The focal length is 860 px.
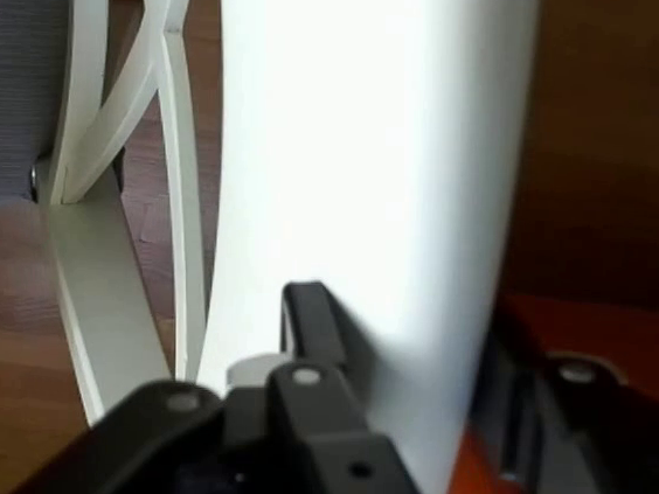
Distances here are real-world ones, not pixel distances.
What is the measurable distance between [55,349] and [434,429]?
112.3 centimetres

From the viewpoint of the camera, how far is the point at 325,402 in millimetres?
120

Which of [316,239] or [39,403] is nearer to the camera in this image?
[316,239]

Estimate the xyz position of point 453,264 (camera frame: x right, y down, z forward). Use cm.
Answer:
(1.9, 0.3, 13.7)

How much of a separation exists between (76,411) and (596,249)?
785 millimetres

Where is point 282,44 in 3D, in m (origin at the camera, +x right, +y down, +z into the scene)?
(-0.009, -0.036, 0.153)

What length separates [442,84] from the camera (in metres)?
0.125

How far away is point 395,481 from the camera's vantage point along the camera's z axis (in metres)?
0.096

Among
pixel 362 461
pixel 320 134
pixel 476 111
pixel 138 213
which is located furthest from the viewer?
pixel 138 213

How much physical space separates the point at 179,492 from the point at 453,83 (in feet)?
0.226

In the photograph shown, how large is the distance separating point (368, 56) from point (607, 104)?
1090 millimetres

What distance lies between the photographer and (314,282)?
16.1 centimetres

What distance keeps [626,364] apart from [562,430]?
0.747 metres

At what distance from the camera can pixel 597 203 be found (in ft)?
3.993

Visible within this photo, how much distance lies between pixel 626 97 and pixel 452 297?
1094 millimetres

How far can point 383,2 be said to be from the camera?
4.91 inches

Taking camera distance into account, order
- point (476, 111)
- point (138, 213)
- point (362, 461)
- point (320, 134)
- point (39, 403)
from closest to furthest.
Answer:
point (362, 461)
point (476, 111)
point (320, 134)
point (138, 213)
point (39, 403)

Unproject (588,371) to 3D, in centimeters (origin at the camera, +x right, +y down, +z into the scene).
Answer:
(3.8, 1.9, 13.2)

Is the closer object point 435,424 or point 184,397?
point 184,397

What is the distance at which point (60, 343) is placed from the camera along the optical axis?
1186 millimetres

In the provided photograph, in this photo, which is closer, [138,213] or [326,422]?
[326,422]

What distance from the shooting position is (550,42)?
1.093 metres

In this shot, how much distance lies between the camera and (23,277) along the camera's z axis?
112.9cm
